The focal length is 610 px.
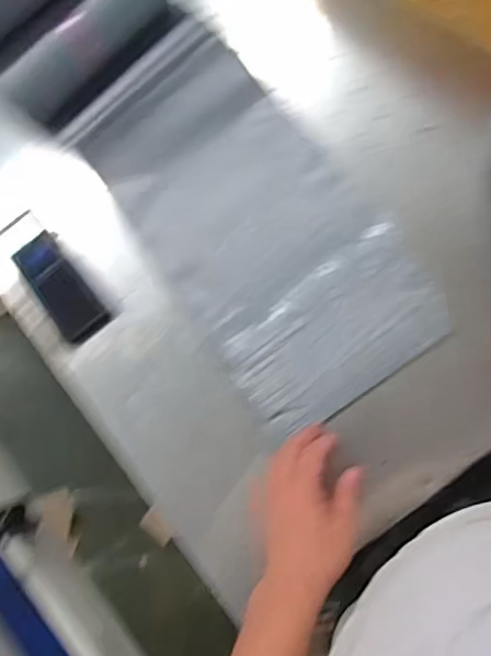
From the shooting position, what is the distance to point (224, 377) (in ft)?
2.231

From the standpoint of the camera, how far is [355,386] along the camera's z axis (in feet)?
2.071

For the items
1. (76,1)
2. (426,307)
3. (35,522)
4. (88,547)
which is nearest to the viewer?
(426,307)

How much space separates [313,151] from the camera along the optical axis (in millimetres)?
701

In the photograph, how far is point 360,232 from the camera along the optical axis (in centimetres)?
67.4

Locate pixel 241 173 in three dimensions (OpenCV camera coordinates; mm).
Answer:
(-3, -176, 715)

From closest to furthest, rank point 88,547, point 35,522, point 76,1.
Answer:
point 76,1 → point 35,522 → point 88,547

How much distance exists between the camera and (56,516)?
151.4 cm

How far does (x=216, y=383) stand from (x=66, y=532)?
3.352ft

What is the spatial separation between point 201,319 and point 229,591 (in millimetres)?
300

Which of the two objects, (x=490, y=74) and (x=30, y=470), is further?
(x=30, y=470)

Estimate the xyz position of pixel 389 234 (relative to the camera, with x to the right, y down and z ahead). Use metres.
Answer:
(0.159, -0.102, 0.665)

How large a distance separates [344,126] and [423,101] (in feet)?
0.315

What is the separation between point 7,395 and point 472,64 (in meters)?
1.358

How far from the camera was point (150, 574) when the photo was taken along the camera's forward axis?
1.498m

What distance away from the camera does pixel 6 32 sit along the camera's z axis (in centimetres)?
69.7

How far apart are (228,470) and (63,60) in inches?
19.88

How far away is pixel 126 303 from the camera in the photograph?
2.378 ft

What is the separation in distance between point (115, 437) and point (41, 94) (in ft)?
1.336

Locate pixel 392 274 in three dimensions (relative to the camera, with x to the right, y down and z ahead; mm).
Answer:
(160, -57, 652)

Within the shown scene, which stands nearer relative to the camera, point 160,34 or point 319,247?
point 319,247

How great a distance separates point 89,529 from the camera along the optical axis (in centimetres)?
154.3

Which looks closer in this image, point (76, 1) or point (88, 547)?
point (76, 1)
